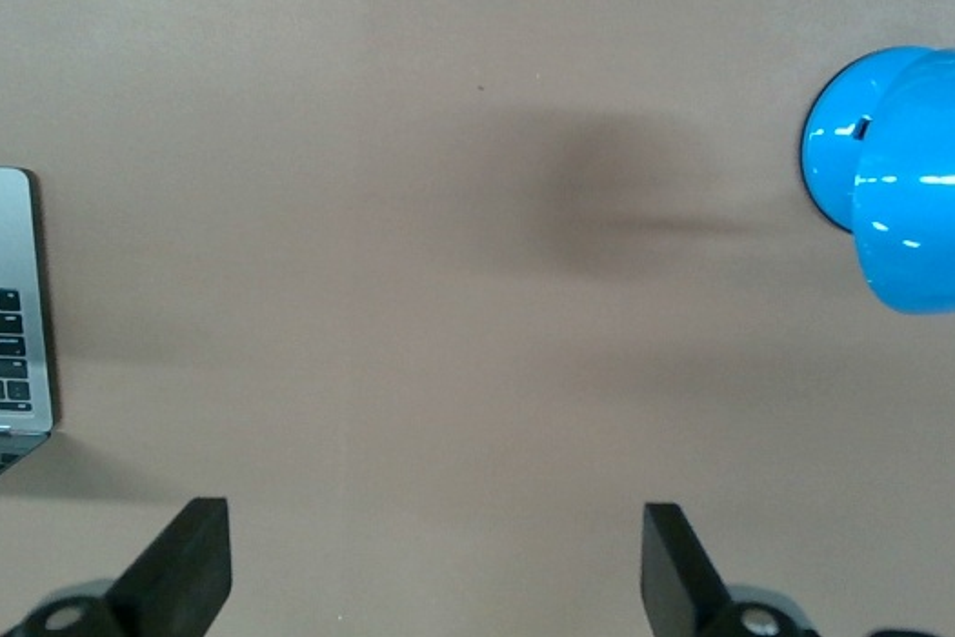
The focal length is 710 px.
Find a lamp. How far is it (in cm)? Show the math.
Location: (934, 148)
Edges: (933, 50), (933, 312)
Span in the image = 312 - 50 = 262 px
Real span ≈ 11.3 cm
Distance from the camera = focal length · real span / span in the image = 710 · 11.3 / 262 = 30.6 cm
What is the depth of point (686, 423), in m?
0.58
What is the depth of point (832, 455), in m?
0.58
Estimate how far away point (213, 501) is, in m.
0.15
